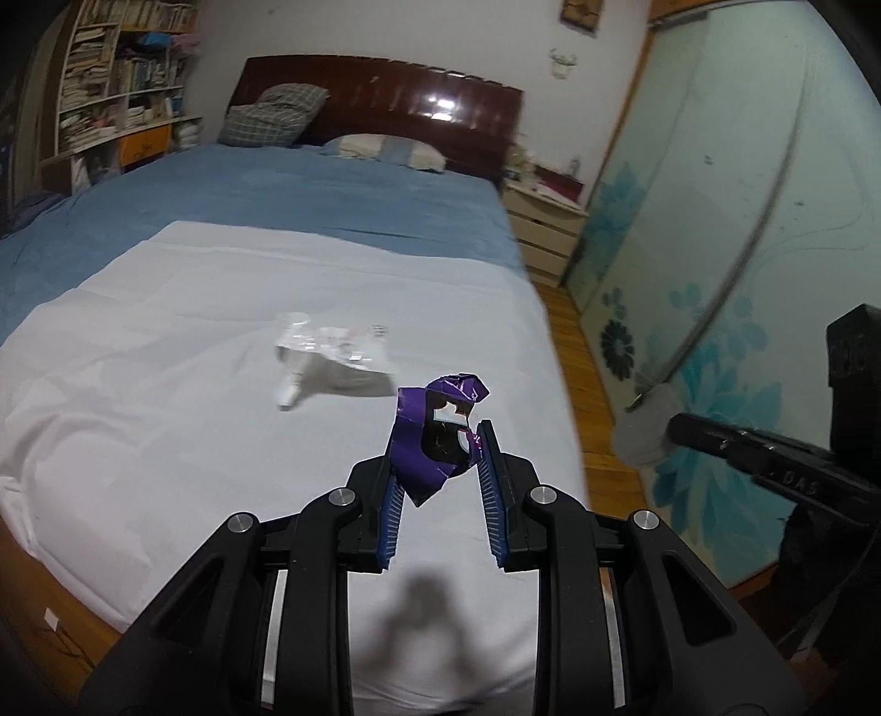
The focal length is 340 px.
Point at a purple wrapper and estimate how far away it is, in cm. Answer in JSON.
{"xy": [433, 446], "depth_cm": 10.0}
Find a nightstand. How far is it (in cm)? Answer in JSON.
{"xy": [545, 227], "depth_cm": 173.9}
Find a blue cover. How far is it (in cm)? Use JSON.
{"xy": [399, 210], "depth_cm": 88.0}
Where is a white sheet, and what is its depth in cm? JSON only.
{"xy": [163, 438], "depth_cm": 22.0}
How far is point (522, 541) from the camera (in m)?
0.07
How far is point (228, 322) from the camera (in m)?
0.37
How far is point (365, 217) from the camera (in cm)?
78.5
